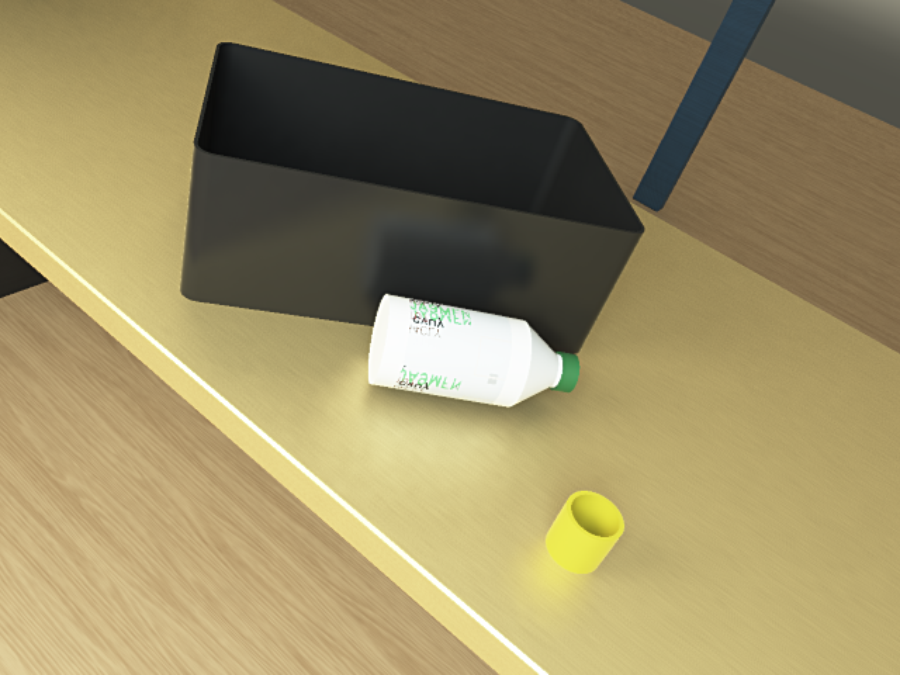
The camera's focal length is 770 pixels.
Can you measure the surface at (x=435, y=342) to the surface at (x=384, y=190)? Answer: ~0.11 metres
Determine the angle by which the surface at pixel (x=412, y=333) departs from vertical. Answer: ~53 deg
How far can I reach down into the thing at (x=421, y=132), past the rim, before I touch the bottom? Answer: ~0.12 metres
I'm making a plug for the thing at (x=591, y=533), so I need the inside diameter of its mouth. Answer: ~0.03 metres
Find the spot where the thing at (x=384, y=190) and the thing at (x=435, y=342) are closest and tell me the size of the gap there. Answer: ~0.02 metres
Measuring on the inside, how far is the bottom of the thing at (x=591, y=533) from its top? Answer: ~0.03 metres
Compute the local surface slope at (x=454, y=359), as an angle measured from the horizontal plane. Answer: ~59 deg
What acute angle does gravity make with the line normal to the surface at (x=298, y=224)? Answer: ~90 deg
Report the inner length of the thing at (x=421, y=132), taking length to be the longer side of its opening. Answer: ~0.34 metres
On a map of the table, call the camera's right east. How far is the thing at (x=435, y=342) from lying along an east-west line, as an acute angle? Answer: ~5 deg
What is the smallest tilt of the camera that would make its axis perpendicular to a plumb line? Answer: ~37 deg
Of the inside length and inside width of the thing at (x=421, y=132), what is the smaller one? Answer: ~0.20 metres
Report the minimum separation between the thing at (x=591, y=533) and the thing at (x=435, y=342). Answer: ~0.09 metres
